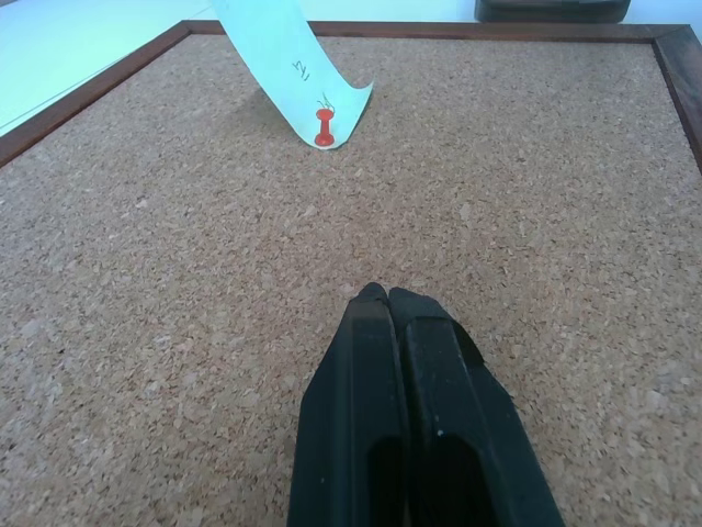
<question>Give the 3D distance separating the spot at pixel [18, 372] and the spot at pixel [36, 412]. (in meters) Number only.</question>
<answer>0.015</answer>
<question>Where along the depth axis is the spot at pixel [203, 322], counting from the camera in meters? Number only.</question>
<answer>0.113</answer>
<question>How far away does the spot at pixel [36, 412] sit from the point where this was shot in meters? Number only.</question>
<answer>0.100</answer>
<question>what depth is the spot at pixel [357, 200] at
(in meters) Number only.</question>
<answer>0.142</answer>
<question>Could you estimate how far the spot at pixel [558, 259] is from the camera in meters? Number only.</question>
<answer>0.117</answer>
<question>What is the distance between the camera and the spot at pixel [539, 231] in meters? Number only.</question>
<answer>0.125</answer>
